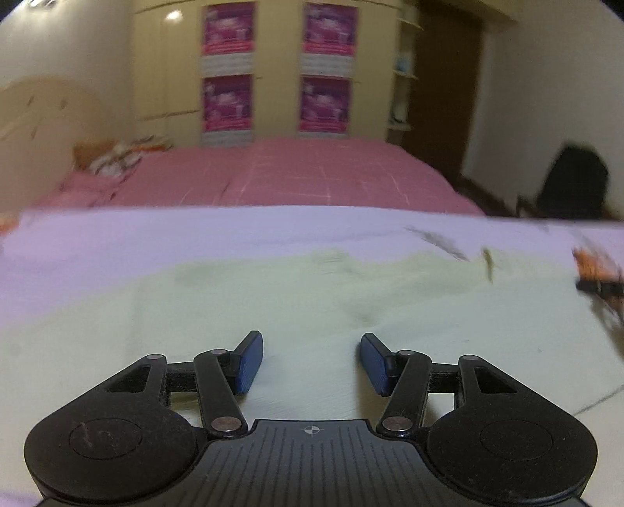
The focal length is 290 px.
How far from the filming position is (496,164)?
96.81 inches

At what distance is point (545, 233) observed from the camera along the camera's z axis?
288mm

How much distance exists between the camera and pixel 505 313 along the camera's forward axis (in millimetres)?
168

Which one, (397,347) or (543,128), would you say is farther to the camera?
(543,128)

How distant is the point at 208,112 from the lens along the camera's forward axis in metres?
1.87

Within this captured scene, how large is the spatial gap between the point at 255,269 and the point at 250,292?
2.2 cm

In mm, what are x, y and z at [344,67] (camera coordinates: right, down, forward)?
(229, -1525, 1797)

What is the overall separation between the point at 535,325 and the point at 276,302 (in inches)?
6.99

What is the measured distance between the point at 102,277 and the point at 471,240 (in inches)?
12.16

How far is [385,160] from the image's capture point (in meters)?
1.39

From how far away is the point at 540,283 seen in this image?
0.641ft

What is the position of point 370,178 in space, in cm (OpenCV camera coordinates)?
(22.9, -37.2, 112.4)

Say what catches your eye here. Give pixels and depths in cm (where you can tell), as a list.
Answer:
- pale yellow-green garment [273, 304]: 16.4 cm
- dark chair [573, 183]
- pink bed [312, 176]: 109.3 cm

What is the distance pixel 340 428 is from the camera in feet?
0.20

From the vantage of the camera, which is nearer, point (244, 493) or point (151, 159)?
point (244, 493)

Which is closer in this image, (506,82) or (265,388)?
(265,388)

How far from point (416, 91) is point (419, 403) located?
3.03m

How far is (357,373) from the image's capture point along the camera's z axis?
132 millimetres
